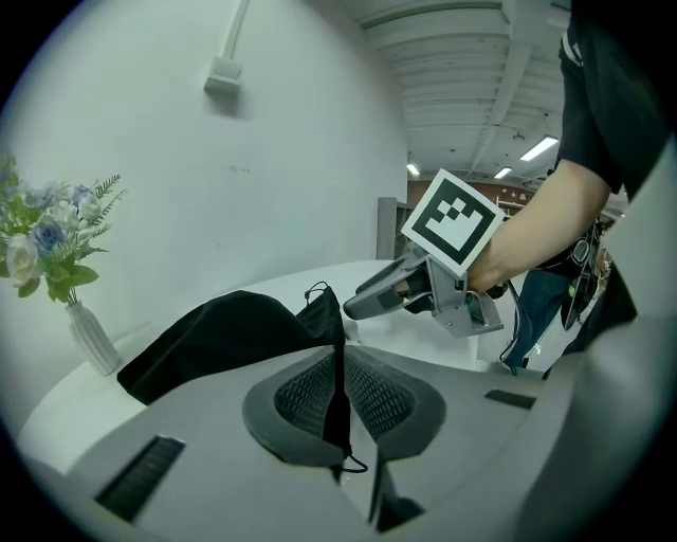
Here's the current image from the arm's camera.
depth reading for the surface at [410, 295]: 6 in
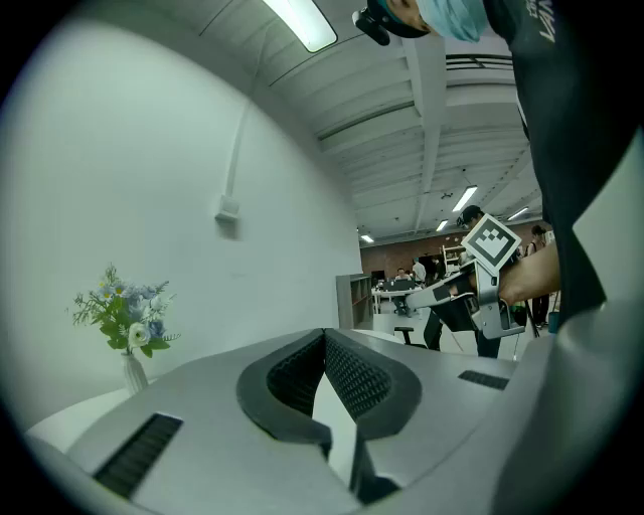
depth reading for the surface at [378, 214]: 177 in
